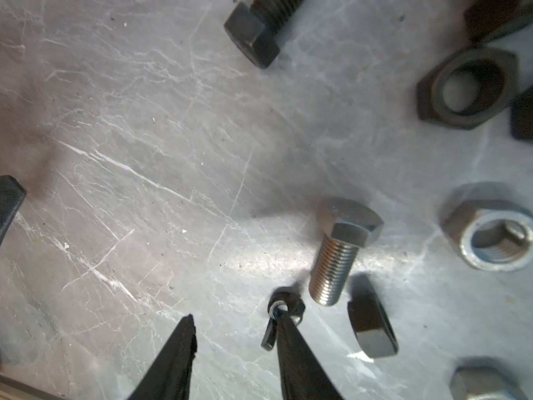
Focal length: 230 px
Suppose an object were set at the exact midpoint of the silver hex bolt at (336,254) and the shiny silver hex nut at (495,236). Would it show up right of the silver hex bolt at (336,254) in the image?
yes
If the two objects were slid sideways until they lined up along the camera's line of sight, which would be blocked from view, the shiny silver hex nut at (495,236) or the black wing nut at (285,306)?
the black wing nut
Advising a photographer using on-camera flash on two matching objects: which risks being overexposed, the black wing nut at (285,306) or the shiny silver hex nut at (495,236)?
the shiny silver hex nut
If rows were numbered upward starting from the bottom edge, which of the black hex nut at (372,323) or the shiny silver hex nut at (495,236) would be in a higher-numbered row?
the shiny silver hex nut
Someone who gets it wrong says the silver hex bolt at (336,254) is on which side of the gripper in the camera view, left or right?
left
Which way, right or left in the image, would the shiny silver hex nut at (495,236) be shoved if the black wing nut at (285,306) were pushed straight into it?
right
